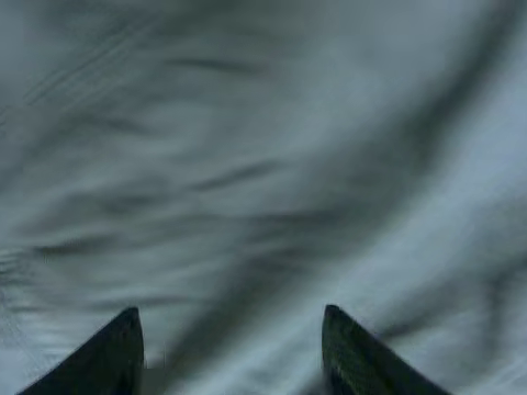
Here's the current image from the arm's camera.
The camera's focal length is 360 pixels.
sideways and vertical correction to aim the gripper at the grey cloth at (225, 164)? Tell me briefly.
The move is 0.4 centimeters left and 1.7 centimeters up.
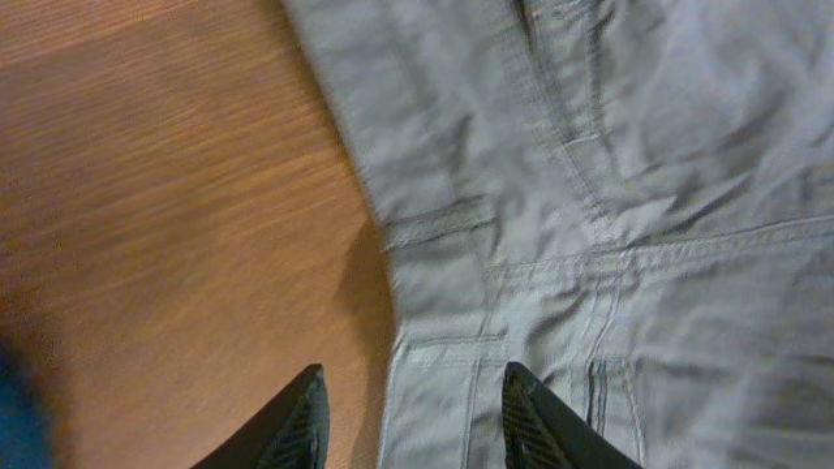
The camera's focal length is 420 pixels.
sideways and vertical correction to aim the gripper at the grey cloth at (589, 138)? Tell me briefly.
The move is 8.3 centimeters right and 2.4 centimeters up.
